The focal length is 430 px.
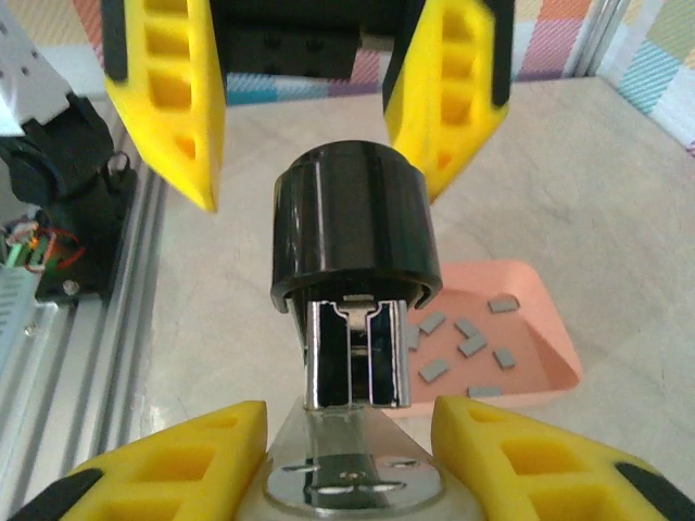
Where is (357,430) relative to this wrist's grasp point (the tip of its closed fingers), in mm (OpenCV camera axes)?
(1, -9, -27)

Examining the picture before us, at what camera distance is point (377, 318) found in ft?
0.217

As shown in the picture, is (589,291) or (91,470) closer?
(91,470)

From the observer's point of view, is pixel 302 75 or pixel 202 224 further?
pixel 202 224

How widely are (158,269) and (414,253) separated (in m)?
0.430

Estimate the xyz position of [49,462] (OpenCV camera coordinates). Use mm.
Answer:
(-222, 153, 321)

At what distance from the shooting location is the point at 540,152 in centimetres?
58.5

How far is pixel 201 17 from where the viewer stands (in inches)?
4.33

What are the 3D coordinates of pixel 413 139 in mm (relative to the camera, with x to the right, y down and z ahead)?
(22, -38, 134)

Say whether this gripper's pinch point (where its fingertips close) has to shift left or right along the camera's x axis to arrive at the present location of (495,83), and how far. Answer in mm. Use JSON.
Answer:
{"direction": "right", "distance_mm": 43}

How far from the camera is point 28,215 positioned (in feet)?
1.614

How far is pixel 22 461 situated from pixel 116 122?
47.4cm

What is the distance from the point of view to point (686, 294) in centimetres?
43.1

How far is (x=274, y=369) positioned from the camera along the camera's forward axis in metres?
0.373

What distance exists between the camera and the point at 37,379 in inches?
14.31

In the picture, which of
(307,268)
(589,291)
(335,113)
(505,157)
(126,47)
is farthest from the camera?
(335,113)

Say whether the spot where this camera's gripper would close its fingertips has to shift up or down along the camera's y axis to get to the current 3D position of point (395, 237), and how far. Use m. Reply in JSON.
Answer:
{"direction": "up", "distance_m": 0.039}

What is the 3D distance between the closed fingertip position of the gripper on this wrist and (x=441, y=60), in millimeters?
100

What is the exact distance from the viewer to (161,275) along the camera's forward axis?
1.440ft

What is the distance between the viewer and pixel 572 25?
28.25 inches

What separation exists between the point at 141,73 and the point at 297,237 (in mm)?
76

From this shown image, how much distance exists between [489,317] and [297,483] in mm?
385

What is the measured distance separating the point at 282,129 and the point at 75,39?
12.85 inches

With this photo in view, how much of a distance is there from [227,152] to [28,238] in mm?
251

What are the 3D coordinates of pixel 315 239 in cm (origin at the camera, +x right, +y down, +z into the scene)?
(-0.4, -0.3, 6.3)

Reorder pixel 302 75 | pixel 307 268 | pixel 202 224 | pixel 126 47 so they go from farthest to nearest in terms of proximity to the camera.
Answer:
pixel 202 224 > pixel 302 75 > pixel 126 47 > pixel 307 268

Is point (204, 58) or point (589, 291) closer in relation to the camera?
point (204, 58)
